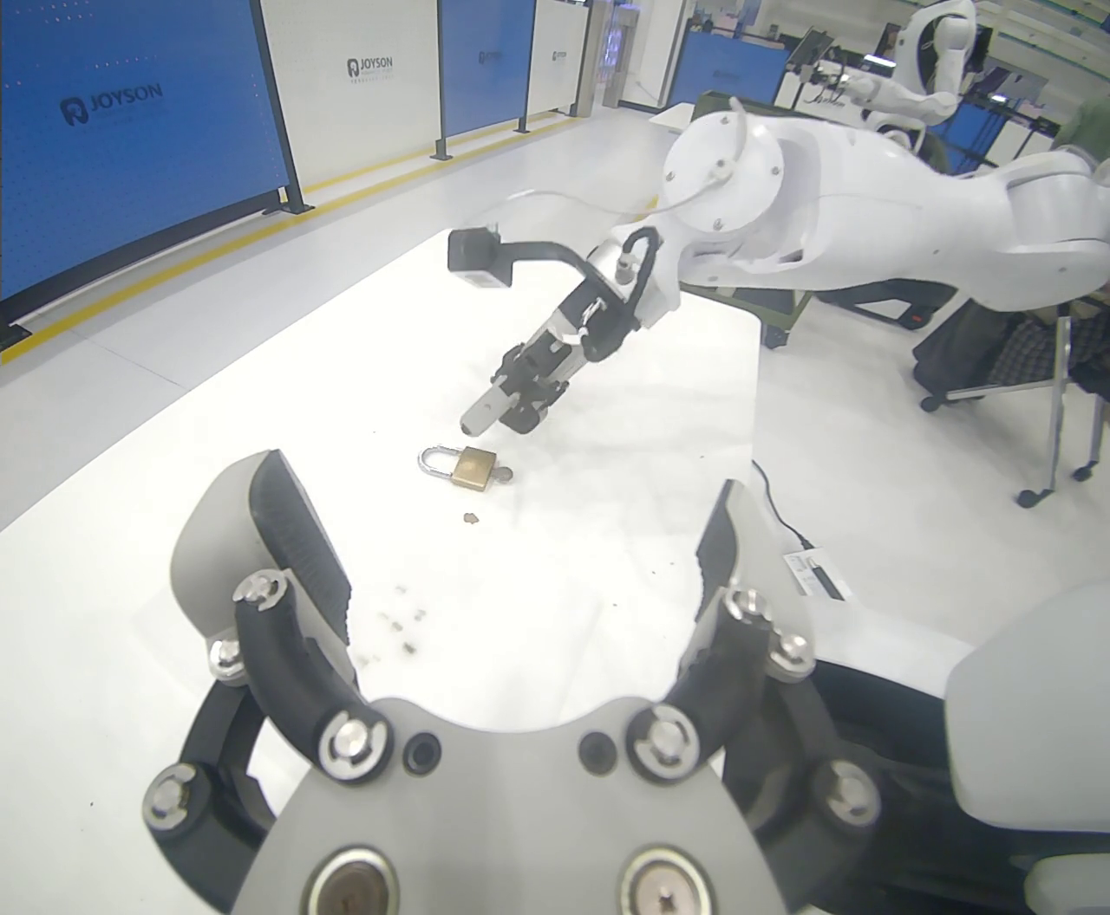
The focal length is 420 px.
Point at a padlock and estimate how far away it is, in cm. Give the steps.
Pixel: (475, 465)
Edges: (419, 455), (512, 478)
Size in the image = sqrt((512 - 419)^2 + (478 - 455)^2) = 96 px
Real size: about 9.6 cm
Distance from the camera = focal length * real size / size in the image = 420 * 9.6 / 96 = 42.0 cm
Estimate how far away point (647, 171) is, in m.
3.487
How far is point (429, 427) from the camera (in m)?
0.440
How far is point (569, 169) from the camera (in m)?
3.285
